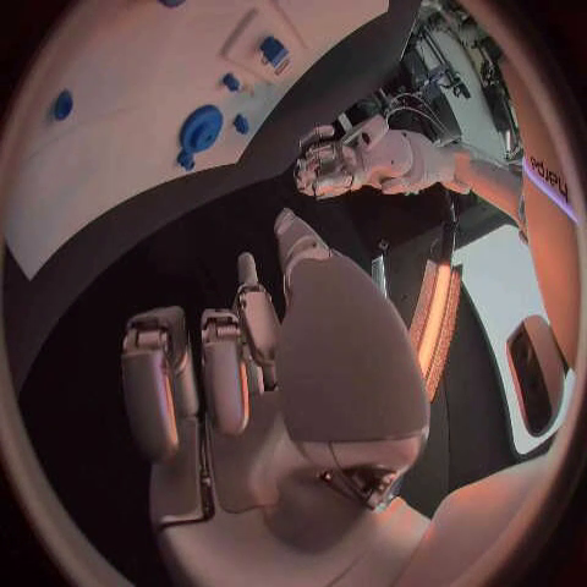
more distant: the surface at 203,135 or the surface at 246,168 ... surface at 246,168
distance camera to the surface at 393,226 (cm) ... 248.0
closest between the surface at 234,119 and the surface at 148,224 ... surface at 234,119
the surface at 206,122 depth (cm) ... 14.6
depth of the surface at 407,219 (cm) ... 233.3
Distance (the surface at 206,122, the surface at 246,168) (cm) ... 27.9
